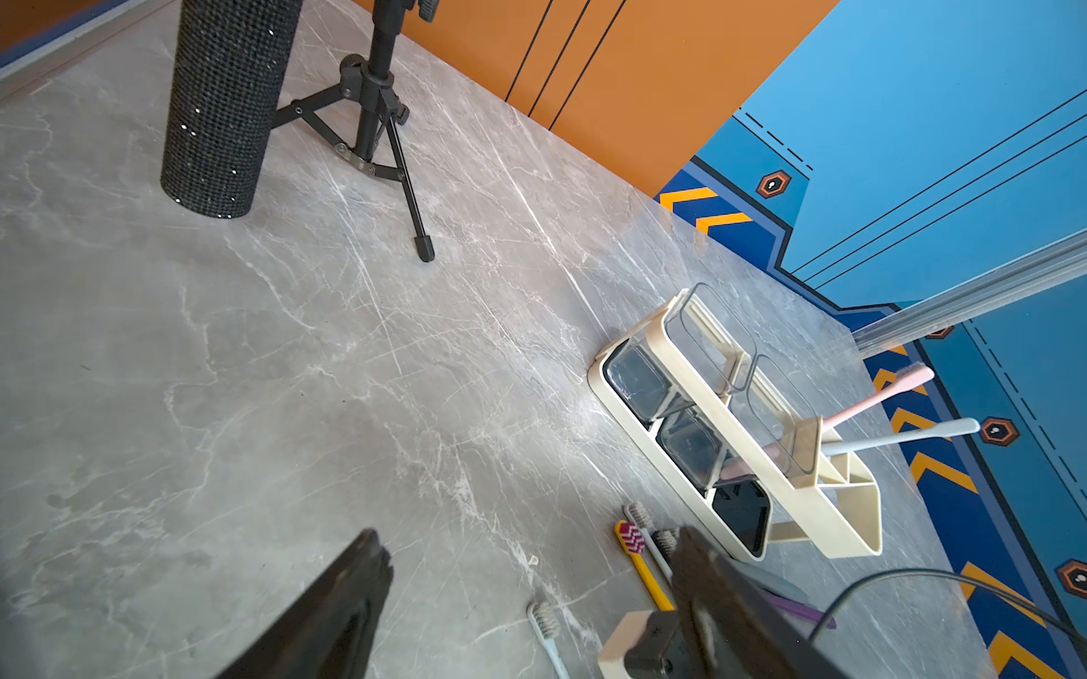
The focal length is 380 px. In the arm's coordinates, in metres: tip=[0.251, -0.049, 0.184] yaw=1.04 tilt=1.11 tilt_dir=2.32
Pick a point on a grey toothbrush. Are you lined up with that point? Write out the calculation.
Grey toothbrush: at (541, 616)
Where the gripper would land if it went straight down: (383, 572)
Gap right in the image ~ 0.106 m
Gap up in the image ~ -0.023 m
Image right, in the arm's axes = (cos(yaw), sin(yaw)) = (cos(1.04), sin(1.04)) = (0.506, 0.862)
Image up, in the arm's axes = (-sin(yaw), cos(yaw)) = (-0.862, 0.506)
Move = gap right * image right + gap up * image up = 0.106 * (0.506, 0.862) + (-0.023) * (-0.862, 0.506) = (0.073, 0.080) m
New position = tip + move = (0.251, -0.049) + (0.073, 0.080) = (0.324, 0.031) m
Distance to move = sqrt(0.073**2 + 0.080**2) = 0.108 m
Lined up (within 0.02 m)? 0.108 >= 0.02, so no
